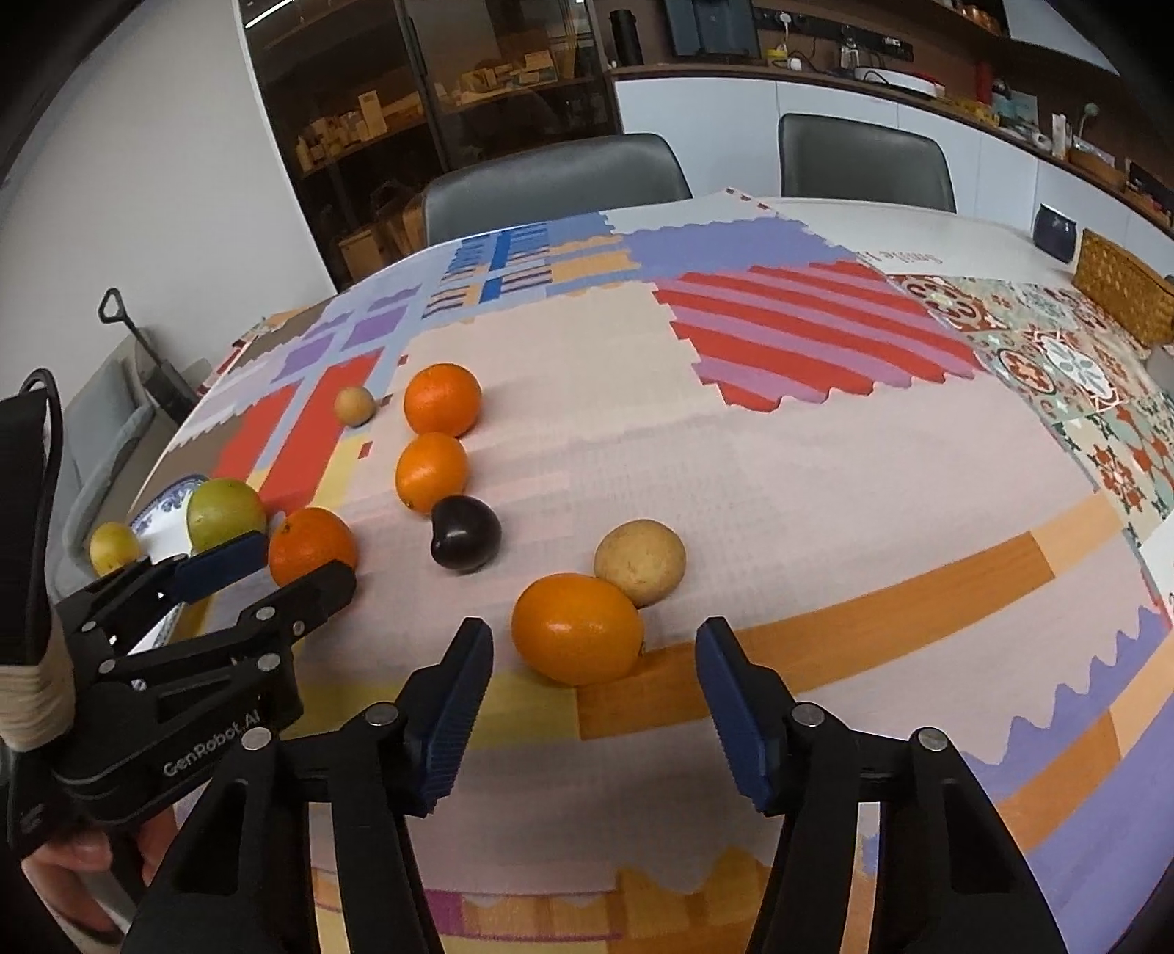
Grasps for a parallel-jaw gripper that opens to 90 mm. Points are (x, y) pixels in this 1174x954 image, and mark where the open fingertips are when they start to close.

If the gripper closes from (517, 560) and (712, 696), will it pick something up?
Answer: Yes

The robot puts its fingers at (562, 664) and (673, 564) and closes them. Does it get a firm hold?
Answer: No

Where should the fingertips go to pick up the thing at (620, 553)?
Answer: [[560, 567], [679, 680]]

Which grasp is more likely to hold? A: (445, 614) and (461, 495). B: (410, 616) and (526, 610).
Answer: A

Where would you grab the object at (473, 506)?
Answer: [[418, 583], [527, 511]]

